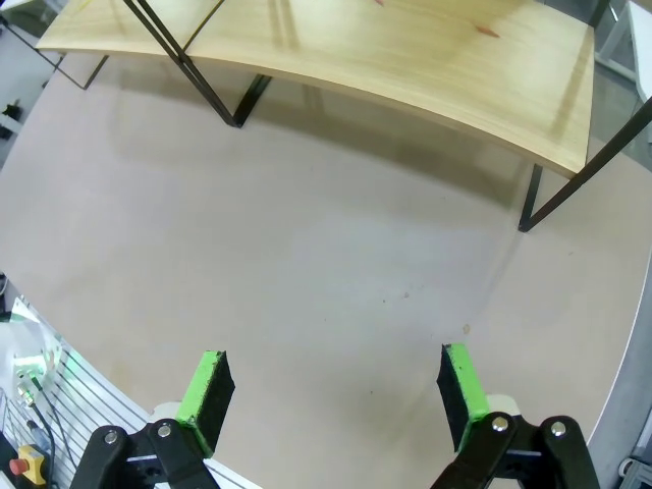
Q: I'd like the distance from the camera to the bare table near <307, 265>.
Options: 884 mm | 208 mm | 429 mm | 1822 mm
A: 429 mm
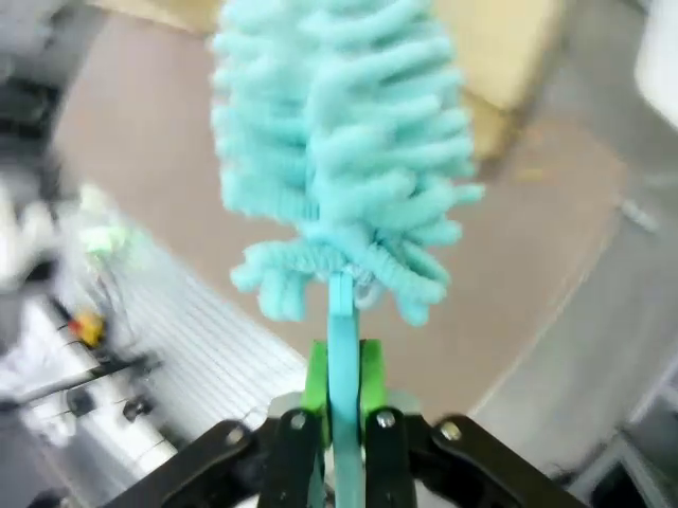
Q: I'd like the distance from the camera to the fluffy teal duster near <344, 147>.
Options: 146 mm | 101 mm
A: 101 mm
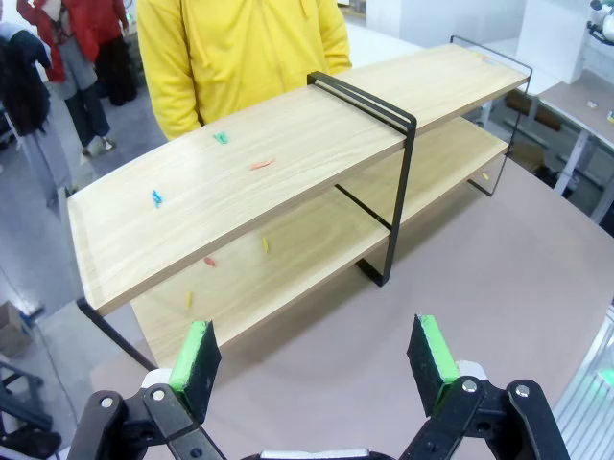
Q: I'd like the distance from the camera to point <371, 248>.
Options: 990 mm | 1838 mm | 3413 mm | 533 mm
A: 533 mm
